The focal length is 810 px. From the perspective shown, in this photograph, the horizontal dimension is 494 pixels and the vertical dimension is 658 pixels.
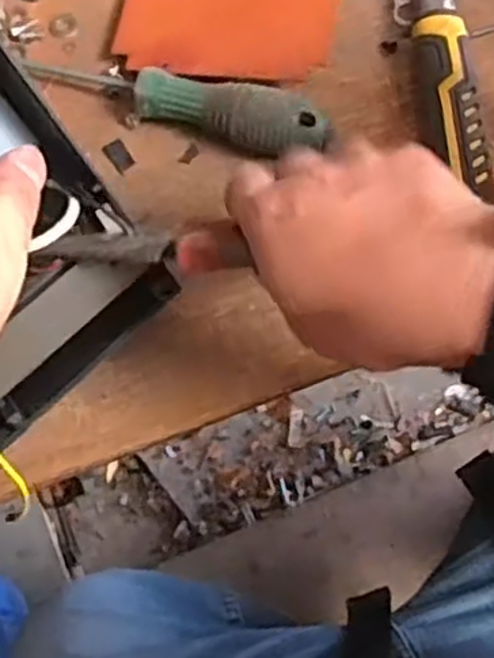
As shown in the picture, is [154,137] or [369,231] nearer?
[369,231]

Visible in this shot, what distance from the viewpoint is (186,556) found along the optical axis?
3.339ft

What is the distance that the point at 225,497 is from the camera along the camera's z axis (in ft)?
3.485

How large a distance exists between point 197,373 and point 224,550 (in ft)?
2.110

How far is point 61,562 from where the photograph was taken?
3.483 ft

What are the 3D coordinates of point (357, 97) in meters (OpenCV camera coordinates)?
(0.063, -0.131, 0.457)

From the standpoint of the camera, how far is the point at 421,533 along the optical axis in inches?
39.98

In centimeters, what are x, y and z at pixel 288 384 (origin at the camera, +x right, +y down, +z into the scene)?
(2.1, 2.9, 41.6)

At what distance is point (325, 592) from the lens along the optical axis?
99.9 cm

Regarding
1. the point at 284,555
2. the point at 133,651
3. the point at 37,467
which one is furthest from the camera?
the point at 284,555

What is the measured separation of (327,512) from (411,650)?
0.534 meters

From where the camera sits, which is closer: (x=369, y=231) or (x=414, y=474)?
(x=369, y=231)

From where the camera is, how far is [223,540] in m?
1.025

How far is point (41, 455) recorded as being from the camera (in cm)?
40.1

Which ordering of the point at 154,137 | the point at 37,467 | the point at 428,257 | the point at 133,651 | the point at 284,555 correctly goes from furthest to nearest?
the point at 284,555
the point at 133,651
the point at 154,137
the point at 37,467
the point at 428,257

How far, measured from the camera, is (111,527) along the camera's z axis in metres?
1.072

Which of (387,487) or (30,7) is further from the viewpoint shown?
(387,487)

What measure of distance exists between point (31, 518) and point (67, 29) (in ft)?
2.423

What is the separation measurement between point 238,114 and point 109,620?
1.228 ft

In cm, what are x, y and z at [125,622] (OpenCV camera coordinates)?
(-8.7, 21.2, 59.4)

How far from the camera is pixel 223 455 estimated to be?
1088mm

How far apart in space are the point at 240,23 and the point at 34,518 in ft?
2.578

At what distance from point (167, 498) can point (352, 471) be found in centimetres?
24.6
